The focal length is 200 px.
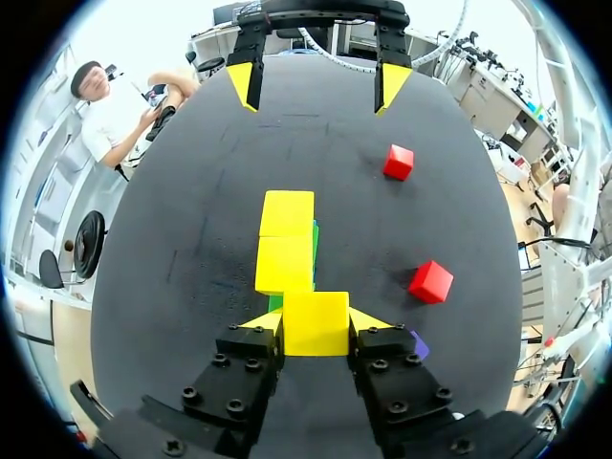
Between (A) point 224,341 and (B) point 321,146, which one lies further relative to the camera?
(B) point 321,146

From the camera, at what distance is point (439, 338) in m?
0.165

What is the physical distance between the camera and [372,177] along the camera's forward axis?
238 millimetres

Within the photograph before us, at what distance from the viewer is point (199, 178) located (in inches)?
9.24

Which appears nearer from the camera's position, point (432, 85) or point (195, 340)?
point (195, 340)

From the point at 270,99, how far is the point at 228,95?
4.41 inches

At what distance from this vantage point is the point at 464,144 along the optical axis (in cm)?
28.3

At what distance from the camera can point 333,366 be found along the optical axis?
6.23 inches

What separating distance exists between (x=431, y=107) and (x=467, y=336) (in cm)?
43.9

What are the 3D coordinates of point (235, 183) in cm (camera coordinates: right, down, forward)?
(-9.9, -6.3, 23.1)

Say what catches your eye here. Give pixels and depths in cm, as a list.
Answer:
- yellow cube (316, 330): 8.8 cm

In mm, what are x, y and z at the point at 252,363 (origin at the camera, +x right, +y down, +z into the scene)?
(-23, 48, 60)

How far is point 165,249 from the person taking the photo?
196mm

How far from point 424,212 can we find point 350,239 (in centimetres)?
10.4

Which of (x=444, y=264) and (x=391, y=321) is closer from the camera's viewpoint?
(x=391, y=321)

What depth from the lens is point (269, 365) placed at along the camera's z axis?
0.201ft

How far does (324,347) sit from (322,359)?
10.0cm

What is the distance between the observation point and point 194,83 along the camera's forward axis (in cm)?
64.9
